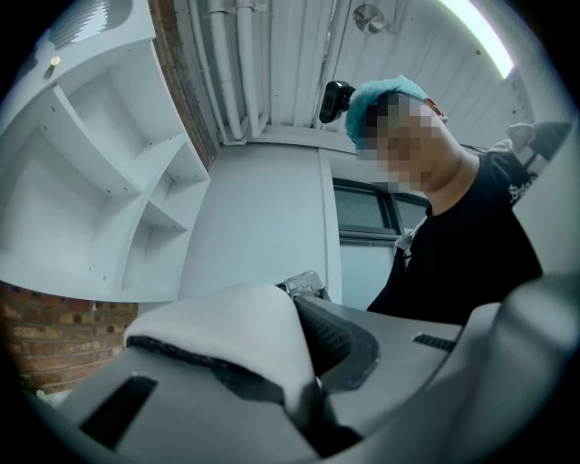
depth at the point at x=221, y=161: 46.6 in
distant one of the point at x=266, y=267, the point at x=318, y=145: the point at x=318, y=145
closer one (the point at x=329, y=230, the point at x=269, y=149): the point at x=329, y=230
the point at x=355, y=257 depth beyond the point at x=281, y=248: 14.1 in
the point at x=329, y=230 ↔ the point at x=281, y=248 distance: 14.6 in
